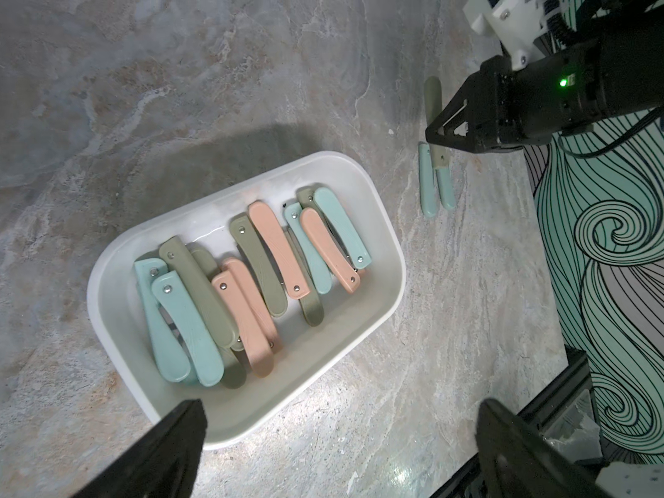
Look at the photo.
pixel (228, 403) depth (cm) ... 24.0
pixel (158, 29) depth (cm) ... 26.6
pixel (571, 120) depth (cm) ... 22.6
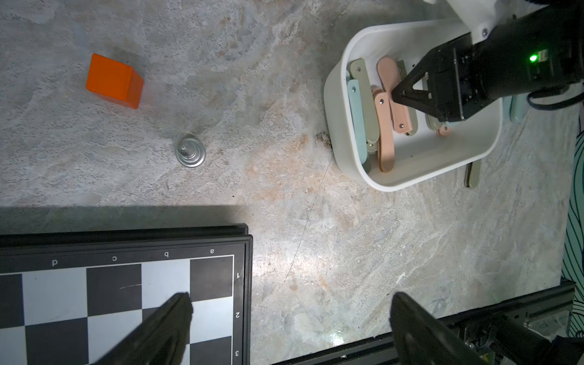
pixel (340, 343) depth (cm) ... 30.1
pixel (111, 338) depth (cm) ... 17.6
pixel (78, 262) depth (cm) ... 16.5
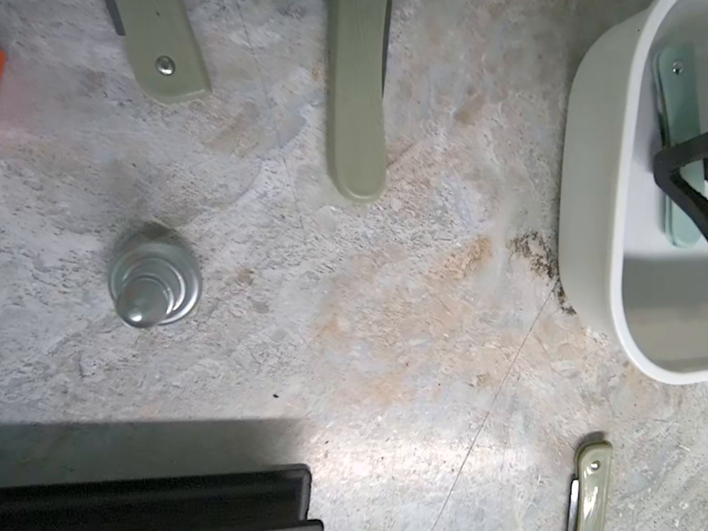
pixel (272, 406) depth (cm) ... 24.0
pixel (332, 392) depth (cm) ... 24.4
pixel (472, 317) depth (cm) ... 25.1
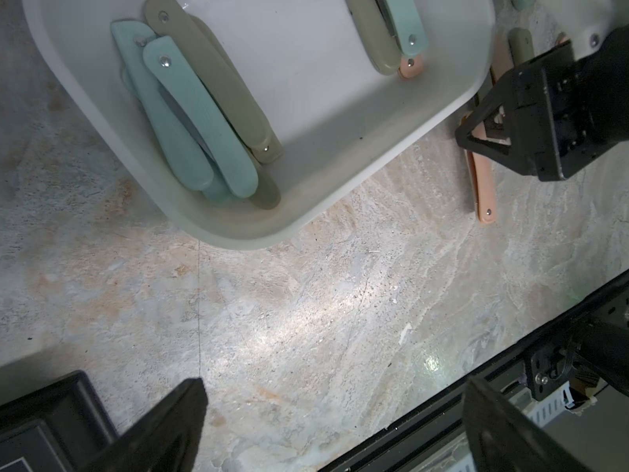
pixel (326, 384) depth (cm) ... 24.4
pixel (571, 362) depth (cm) ... 31.4
pixel (168, 371) depth (cm) ... 20.8
